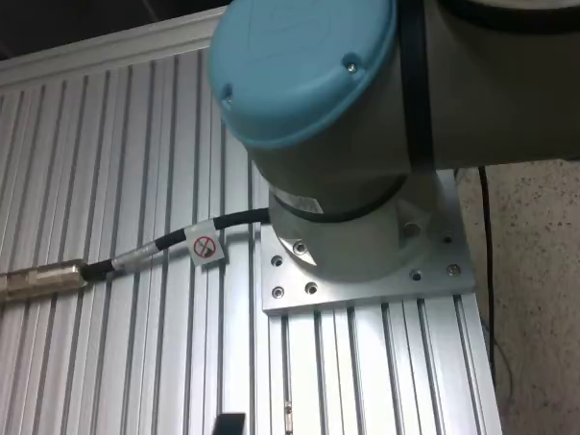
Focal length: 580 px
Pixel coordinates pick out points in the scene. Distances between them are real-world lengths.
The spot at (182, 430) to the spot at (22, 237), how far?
29 cm.
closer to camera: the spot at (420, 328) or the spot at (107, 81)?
The spot at (420, 328).
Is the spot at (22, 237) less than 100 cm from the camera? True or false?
True.
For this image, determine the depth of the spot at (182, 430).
50 cm.
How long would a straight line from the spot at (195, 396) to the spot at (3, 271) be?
27 cm.
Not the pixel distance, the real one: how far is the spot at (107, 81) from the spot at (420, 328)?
47 cm.
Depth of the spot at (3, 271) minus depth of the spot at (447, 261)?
15 cm.
